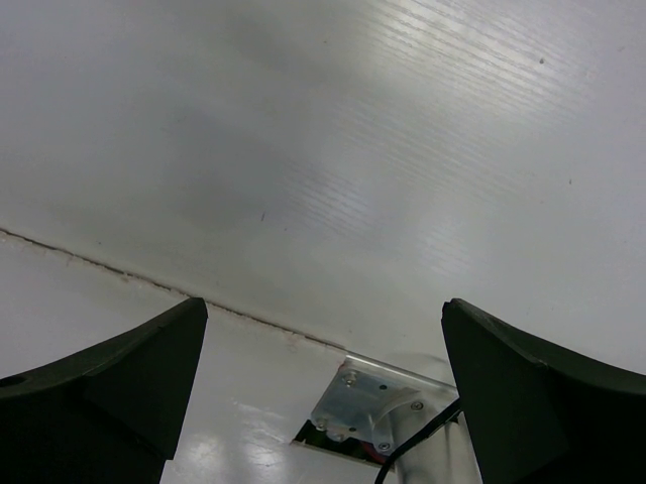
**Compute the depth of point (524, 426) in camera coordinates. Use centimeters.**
8.7 cm

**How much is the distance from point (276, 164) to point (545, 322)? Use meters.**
0.231 m

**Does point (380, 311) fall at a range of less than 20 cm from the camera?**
No

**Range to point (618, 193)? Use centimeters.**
24.8 cm

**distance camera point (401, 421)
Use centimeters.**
31.5 cm

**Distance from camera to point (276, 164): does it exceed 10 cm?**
Yes

